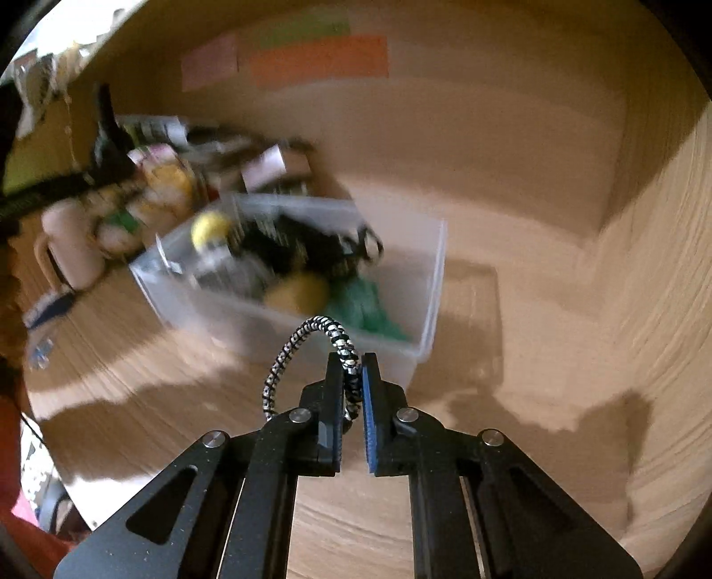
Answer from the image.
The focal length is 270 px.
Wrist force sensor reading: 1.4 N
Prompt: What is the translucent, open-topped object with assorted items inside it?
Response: A plastic storage bin

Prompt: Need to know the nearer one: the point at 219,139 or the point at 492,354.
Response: The point at 492,354

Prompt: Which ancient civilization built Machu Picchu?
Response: The Inca

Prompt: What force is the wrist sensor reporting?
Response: 1.4 N

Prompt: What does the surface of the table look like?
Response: It is light brown with a wood-grain pattern.

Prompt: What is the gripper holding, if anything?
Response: A black-and-white braided cord loop

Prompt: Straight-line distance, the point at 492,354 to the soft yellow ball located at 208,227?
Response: 28.3 cm

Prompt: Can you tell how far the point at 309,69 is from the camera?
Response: 27.0 cm

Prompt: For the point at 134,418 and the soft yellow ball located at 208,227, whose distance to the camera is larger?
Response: The soft yellow ball located at 208,227

